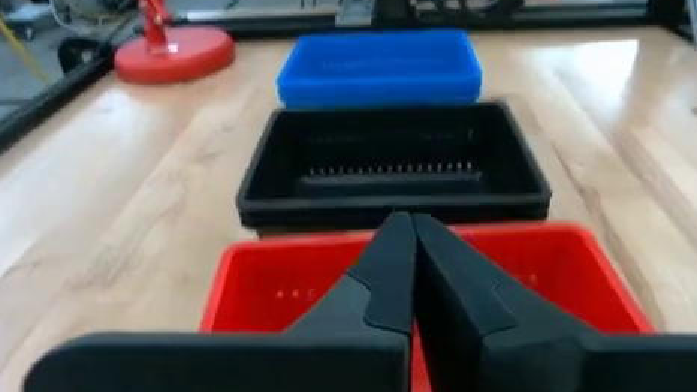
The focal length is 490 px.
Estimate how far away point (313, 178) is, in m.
0.341
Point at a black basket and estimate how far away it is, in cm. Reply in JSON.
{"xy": [350, 165], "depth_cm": 34.0}
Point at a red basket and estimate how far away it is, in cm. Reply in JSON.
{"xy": [277, 273], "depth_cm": 20.7}
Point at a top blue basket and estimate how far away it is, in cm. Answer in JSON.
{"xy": [347, 56], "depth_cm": 45.0}
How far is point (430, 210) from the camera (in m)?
0.234
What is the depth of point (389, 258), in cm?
8.1
